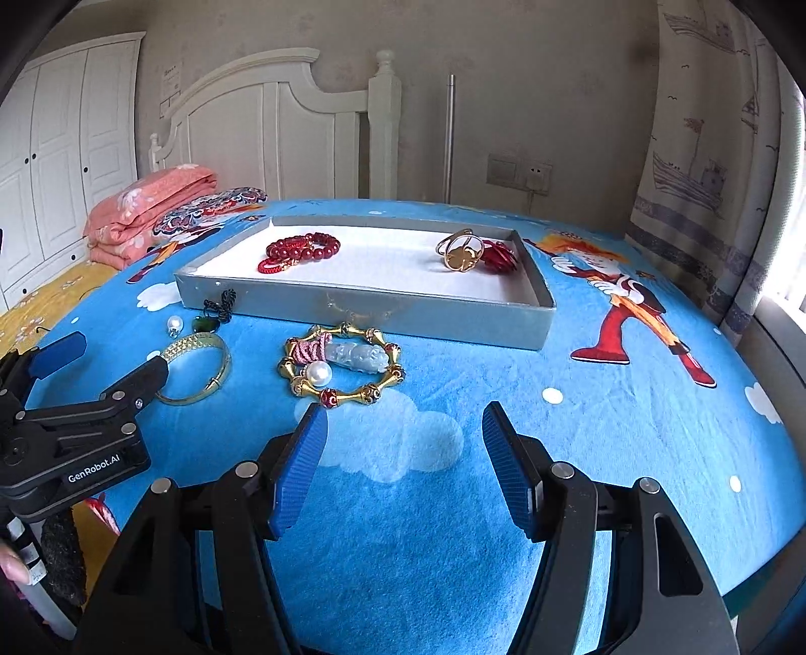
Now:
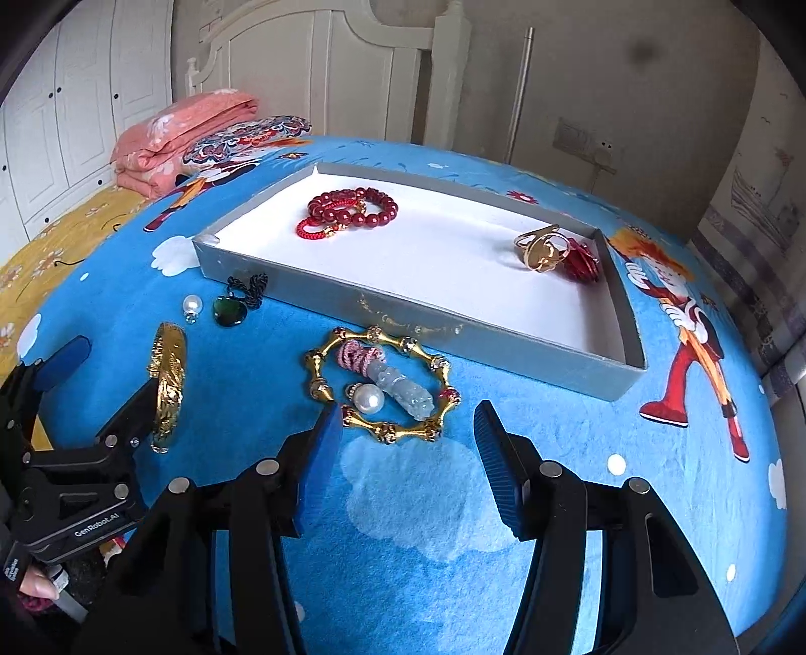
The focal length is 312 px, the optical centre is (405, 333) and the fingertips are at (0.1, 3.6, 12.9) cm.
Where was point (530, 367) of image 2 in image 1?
[453, 331]
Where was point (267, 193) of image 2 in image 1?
[232, 241]
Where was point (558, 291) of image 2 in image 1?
[481, 283]
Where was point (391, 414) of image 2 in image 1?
[337, 383]
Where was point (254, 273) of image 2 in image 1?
[225, 289]
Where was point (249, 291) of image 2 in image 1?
[221, 306]
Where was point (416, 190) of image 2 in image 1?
[356, 228]
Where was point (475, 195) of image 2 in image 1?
[404, 224]
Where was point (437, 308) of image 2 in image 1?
[371, 289]
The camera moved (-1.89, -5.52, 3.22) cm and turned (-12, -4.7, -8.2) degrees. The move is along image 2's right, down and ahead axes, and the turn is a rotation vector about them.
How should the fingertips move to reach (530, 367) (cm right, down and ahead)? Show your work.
Match in image 1: (453, 331)
Lens distortion: small
Without the rotation = (453, 331) rotated by (12, 4.7, 8.2) degrees = (486, 273)
Disparity in y = 273 - 367 = -94 px
Pixels from centre = 273 - 333 = -60 px
Depth = (focal length · move down - pixels from centre · move ahead) / disparity = (312 · (-5.52) - (-60) · 3.22) / (-94) = (-1722.24 - (-193.2)) / (-94) = -1529.04 / (-94) = 16.3 cm
Right of the camera ≈ 7.0 cm
Down from the camera ≈ 1.9 cm
Offset = (right, down, depth) - fingertips = (7.0, 1.9, 16.3) - (0.1, 3.6, 12.9) = (6.9, -1.7, 3.4) cm
Would closing now pinch that exact spot? no
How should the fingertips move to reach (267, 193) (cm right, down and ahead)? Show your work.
Match in image 1: (232, 241)
Lens distortion: noticeable, but triangulation still works here
Without the rotation = (232, 241) rotated by (12, 4.7, 8.2) degrees = (270, 146)
Disparity in y = 146 - 193 = -47 px
Pixels from centre = 146 - 333 = -187 px
Depth = (focal length · move down - pixels from centre · move ahead) / disparity = (312 · (-5.52) - (-187) · 3.22) / (-47) = (-1722.24 - (-602.14)) / (-47) = -1120.1 / (-47) = 23.8 cm
Right of the camera ≈ -12.3 cm
Down from the camera ≈ -12.4 cm
Offset = (right, down, depth) - fingertips = (-12.3, -12.4, 23.8) - (0.1, 3.6, 12.9) = (-12.4, -16.0, 10.9) cm
Would closing now pinch that exact spot? no
